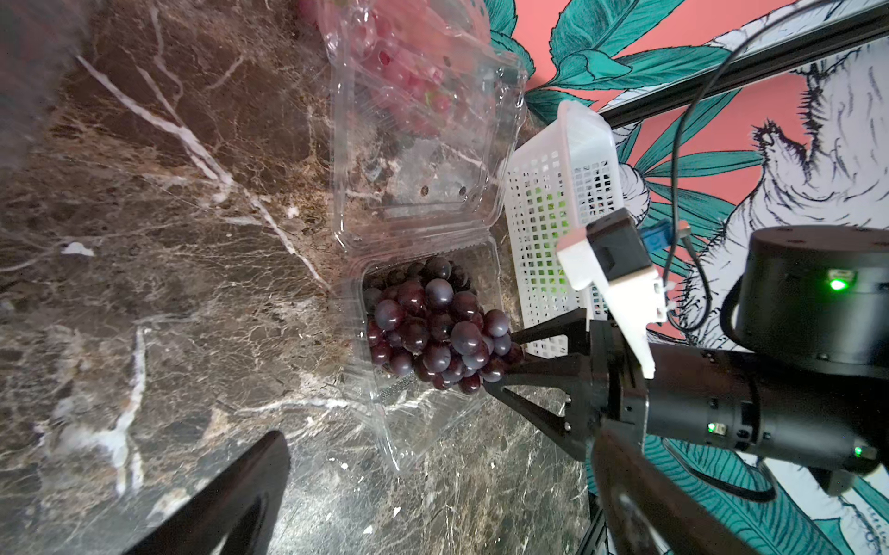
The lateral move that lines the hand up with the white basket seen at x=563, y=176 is 5.5 inches to the right.
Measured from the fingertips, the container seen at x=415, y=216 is 9.0 inches away.
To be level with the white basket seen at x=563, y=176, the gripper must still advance 11.3 inches.
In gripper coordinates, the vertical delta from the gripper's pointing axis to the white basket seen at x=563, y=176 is 0.7 inches up.
